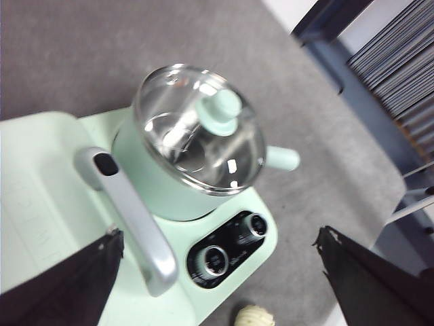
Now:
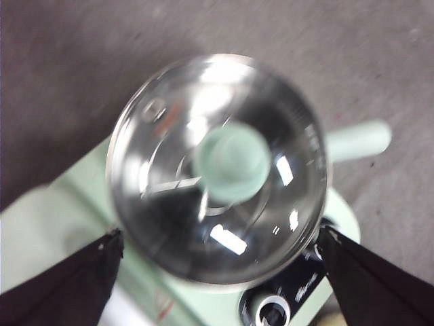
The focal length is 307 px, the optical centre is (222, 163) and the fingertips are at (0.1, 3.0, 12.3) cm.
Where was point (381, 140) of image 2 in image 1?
[293, 161]
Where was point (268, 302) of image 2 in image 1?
[215, 248]
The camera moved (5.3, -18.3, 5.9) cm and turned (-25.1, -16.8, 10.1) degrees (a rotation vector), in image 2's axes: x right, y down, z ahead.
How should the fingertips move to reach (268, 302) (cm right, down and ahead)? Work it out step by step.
In image 1: (215, 248)
Lens distortion: small
Corrected for the turn = (215, 248) rotated by (25.1, 16.8, -10.1) degrees = (311, 103)
Shift in y = 103 - 302 = -199 px
Pixels from centre = 103 - 163 = -60 px
Depth = (focal length * move down - pixels from centre * move ahead) / shift = (307 * (-18.3) - (-60) * 5.9) / (-199) = (-5618.1 - (-354)) / (-199) = -5264.1 / (-199) = 26.5 cm
Right of the camera = (x - centre x) * depth / focal length = (268 - 222) * 26.5 / 307 = 4.0 cm
Down from the camera = (y - centre y) * depth / focal length = (302 - 163) * 26.5 / 307 = 12.0 cm
Offset = (right, down, depth) - fingertips = (4.0, 12.0, 26.5) - (0.1, 3.0, 12.3) = (3.9, 9.0, 14.2) cm
Between the fingers? no
